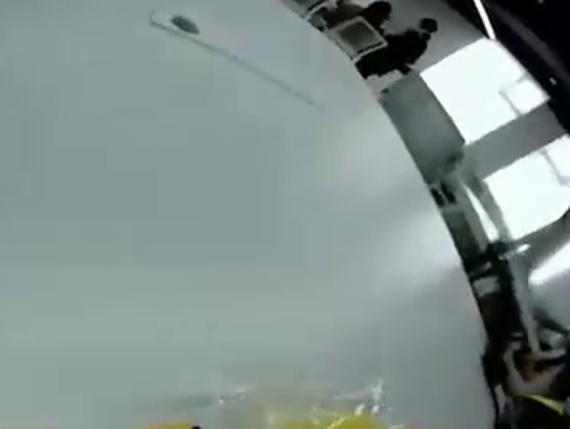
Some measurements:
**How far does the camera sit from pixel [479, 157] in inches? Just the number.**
163.1

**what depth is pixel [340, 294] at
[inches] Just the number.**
10.5

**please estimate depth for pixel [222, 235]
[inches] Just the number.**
8.2

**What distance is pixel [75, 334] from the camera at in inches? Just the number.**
4.5

